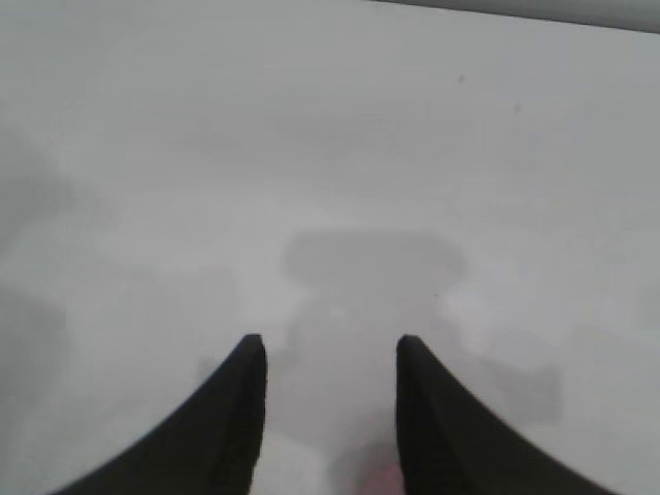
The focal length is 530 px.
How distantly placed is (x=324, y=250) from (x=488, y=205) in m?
0.09

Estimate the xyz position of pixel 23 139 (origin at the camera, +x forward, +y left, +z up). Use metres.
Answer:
(0.292, 0.170, 0.053)

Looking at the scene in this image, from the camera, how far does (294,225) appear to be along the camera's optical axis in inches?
10.72

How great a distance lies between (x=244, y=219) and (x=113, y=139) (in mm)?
87

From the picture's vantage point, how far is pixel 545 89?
308mm

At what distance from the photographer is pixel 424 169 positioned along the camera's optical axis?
28.3 centimetres

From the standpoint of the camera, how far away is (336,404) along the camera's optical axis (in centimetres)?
25.2

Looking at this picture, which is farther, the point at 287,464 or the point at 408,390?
the point at 287,464

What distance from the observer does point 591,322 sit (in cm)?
25.6

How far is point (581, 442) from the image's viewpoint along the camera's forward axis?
0.24 meters

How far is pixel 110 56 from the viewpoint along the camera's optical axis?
0.31 meters

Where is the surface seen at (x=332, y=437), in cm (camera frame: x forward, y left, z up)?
(24.9, 0.0, -9.5)

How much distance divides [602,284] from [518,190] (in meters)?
0.06

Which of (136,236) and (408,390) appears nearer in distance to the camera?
(408,390)

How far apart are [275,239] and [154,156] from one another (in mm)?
82

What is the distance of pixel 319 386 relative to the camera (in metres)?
0.25

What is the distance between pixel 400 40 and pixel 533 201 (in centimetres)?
12.6

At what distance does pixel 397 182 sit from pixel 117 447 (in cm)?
18.9

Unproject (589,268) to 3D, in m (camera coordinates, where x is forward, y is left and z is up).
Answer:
(0.263, -0.126, -0.016)

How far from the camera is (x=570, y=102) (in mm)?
304
